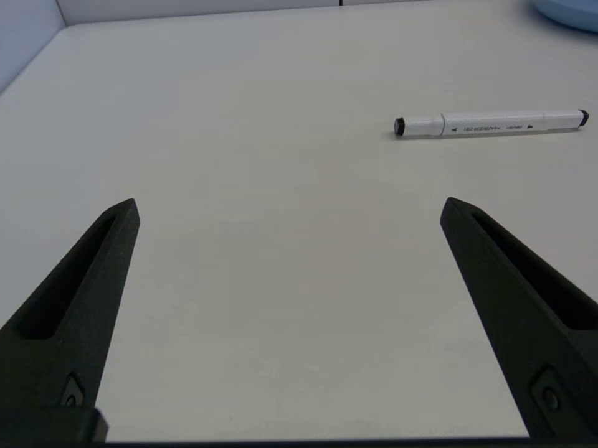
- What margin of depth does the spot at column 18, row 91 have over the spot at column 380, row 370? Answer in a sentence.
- Compared with the spot at column 380, row 370, the spot at column 18, row 91 is farther from the lens by 9.2 in.
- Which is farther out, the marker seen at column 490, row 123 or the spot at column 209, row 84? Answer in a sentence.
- Of the marker seen at column 490, row 123 and the spot at column 209, row 84, the one farther from the camera is the spot at column 209, row 84.
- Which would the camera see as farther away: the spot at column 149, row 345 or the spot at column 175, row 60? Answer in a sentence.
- Comparing the spot at column 175, row 60 and the spot at column 149, row 345, the more distant object is the spot at column 175, row 60.
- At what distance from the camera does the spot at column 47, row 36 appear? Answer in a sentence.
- The spot at column 47, row 36 sits 20.6 in from the camera.
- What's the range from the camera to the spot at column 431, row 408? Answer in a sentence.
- Seen from the camera, the spot at column 431, row 408 lies at a depth of 7.4 in.
